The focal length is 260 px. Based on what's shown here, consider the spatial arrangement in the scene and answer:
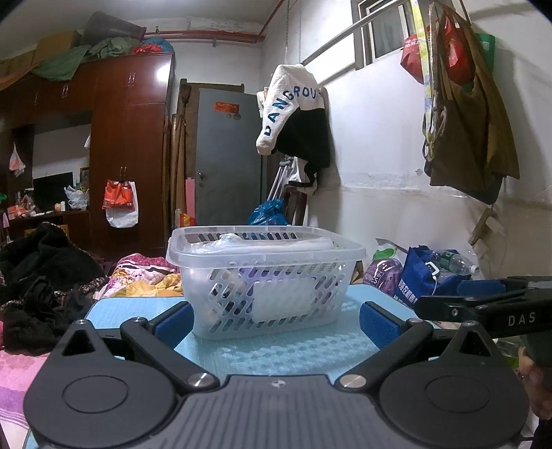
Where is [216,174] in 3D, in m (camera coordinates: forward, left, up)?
(2.697, 0.646, 0.776)

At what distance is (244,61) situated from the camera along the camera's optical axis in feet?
8.641

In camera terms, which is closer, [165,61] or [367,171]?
[367,171]

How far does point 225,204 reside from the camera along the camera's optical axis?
2.813 meters

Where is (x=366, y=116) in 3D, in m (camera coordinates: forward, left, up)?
(1.156, -0.471, 0.664)

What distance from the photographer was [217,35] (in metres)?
2.319

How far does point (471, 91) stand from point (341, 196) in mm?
1013

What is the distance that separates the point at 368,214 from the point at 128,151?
216.8cm

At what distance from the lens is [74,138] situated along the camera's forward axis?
2.093 metres

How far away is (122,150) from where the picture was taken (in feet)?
6.617

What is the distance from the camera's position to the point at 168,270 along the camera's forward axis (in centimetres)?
125.3

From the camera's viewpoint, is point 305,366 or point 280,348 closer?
point 305,366

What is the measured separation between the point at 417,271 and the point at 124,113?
8.613 feet

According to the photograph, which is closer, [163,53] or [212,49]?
[163,53]

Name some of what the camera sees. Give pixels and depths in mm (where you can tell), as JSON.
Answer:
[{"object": "light blue mat", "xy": [293, 348], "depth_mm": 334}, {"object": "grey door", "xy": [227, 159], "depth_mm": 2698}, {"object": "wardrobe", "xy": [113, 145], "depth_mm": 1970}, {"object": "clear plastic basket", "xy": [265, 276]}]

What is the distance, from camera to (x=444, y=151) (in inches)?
20.80

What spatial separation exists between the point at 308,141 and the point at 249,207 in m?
1.601

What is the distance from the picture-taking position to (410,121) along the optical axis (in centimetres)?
89.9
